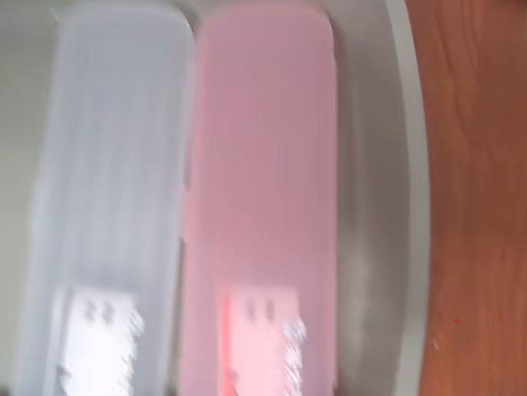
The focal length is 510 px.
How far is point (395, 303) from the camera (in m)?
0.225
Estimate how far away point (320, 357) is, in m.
0.229
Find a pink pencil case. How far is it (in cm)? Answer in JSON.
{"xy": [254, 385], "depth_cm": 23.1}
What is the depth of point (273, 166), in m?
0.241
